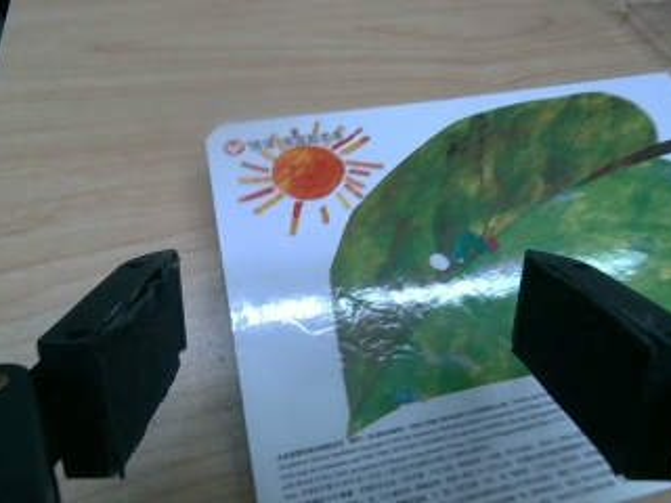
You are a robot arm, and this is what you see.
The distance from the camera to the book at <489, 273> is 13.9 cm.
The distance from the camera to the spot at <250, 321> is 12.4 cm.
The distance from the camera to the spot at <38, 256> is 13.1 cm.
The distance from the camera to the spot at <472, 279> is 13.8 cm.
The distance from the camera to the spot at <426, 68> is 20.0 cm.
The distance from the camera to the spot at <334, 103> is 18.2 cm.
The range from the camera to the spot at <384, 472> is 10.8 cm.
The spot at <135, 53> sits 18.8 cm from the camera.
